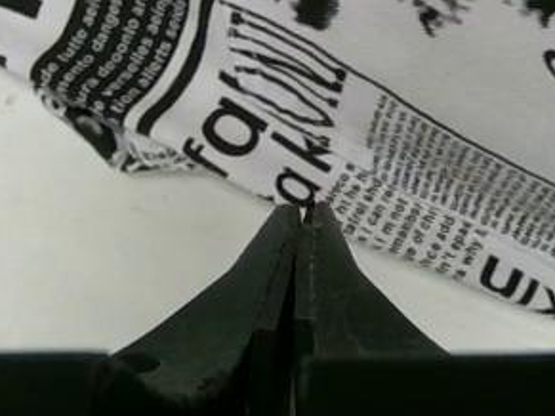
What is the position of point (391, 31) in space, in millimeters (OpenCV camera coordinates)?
(33, -51, 212)

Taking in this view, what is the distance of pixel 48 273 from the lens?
1.021ft

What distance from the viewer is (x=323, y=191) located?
0.256 meters

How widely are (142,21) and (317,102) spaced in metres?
0.070

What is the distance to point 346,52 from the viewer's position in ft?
0.729

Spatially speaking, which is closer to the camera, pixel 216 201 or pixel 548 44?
pixel 548 44

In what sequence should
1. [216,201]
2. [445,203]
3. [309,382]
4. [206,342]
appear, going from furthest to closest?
[216,201], [445,203], [206,342], [309,382]

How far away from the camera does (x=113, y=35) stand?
265 mm

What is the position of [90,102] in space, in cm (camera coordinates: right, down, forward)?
(-6.5, -3.7, 26.4)

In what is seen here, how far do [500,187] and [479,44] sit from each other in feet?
0.156

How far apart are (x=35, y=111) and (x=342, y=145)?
0.132m

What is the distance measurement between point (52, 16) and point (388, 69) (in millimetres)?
126

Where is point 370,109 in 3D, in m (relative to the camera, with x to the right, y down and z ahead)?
(0.029, -0.030, 0.229)

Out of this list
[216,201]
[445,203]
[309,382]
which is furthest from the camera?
[216,201]

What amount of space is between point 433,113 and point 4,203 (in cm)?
18.4

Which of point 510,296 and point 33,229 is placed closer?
point 510,296

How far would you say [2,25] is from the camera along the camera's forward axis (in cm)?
27.7

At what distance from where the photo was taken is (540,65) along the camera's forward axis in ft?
0.640

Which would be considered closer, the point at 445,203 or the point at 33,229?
the point at 445,203

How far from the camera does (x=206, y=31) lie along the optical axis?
0.249 m

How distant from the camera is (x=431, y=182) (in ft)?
0.801

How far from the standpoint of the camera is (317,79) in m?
0.234

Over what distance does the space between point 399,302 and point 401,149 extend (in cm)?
6.3
